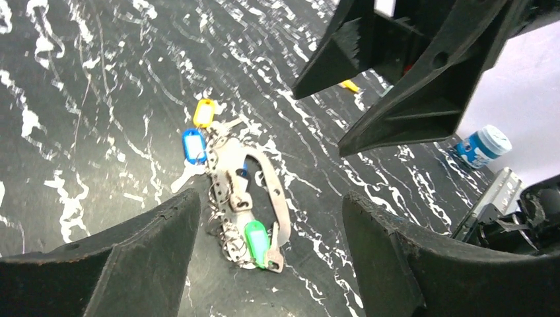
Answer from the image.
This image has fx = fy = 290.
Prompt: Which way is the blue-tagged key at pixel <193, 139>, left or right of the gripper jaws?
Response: left

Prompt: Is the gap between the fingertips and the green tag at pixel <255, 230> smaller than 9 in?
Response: yep

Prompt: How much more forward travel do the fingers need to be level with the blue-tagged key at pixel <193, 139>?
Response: 14.4 cm

